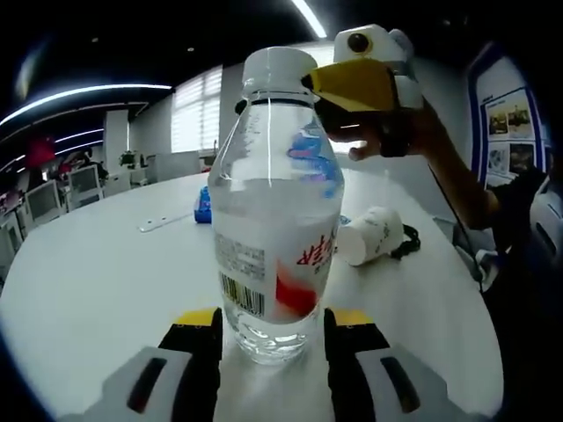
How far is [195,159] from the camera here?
1.774 m

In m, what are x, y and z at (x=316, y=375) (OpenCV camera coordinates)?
(0.027, 0.108, 0.097)

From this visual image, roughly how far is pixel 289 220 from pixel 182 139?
14.331ft

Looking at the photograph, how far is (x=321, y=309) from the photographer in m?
0.161

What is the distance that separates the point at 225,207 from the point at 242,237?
0.039ft

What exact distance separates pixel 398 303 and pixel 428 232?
28.3 cm

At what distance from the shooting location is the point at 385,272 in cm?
20.8

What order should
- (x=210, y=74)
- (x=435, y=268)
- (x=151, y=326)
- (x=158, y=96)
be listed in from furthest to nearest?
(x=158, y=96) > (x=210, y=74) > (x=435, y=268) > (x=151, y=326)

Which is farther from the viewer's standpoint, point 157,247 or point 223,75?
point 223,75

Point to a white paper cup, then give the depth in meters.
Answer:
[369,235], 0.203 meters

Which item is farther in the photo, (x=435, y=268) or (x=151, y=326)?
(x=435, y=268)

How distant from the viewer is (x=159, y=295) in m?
0.159

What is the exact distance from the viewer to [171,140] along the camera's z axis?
356.3cm

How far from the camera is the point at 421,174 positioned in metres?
1.652

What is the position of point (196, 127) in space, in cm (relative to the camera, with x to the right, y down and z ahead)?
(-165.9, -193.9, 315.2)

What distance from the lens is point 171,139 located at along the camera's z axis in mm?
3548

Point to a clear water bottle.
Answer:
(274, 202)

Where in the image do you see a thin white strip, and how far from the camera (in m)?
(167, 217), 0.367 m

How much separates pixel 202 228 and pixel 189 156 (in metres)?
1.769

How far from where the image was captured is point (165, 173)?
160.9cm

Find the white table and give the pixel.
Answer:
[97, 264]
